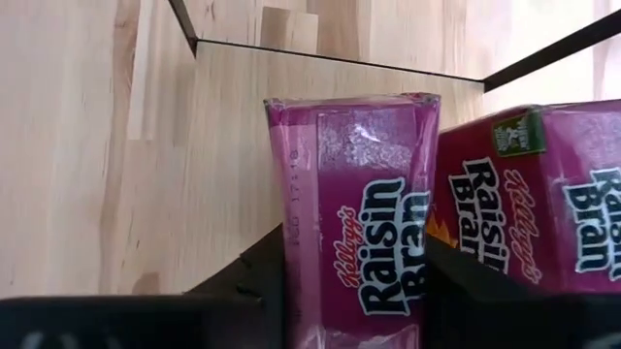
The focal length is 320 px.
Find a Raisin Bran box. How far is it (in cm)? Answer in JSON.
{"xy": [361, 203], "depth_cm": 6.9}
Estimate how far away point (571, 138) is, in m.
0.09
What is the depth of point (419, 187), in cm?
6.9
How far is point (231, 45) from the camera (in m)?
0.19
